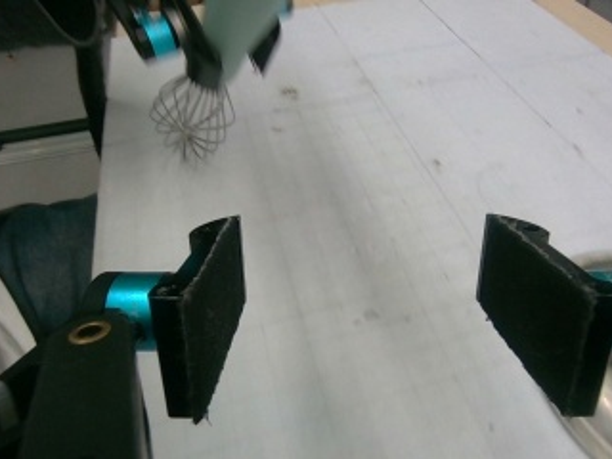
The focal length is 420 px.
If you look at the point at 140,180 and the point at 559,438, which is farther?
the point at 140,180

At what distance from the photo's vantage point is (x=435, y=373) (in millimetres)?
221

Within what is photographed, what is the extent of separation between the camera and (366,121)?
0.361 meters

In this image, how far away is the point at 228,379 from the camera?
225 millimetres

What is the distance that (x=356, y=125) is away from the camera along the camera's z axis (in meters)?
0.359

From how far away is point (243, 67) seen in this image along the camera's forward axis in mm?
423

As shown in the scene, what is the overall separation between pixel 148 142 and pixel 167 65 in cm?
12.3

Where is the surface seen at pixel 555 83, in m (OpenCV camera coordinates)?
(0.240, -0.141, 0.389)

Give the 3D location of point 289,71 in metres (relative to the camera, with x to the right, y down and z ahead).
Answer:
(-0.016, -0.159, 0.417)

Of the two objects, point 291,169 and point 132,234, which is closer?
point 132,234

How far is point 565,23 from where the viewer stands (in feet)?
1.525

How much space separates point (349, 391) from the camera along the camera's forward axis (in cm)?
21.8

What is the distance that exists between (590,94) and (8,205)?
135.2 cm

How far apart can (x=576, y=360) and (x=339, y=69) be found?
1.287 feet

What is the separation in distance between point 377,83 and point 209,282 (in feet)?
1.188

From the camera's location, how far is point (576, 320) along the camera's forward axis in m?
0.069

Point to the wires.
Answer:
(194, 117)

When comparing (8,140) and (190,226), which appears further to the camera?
(8,140)
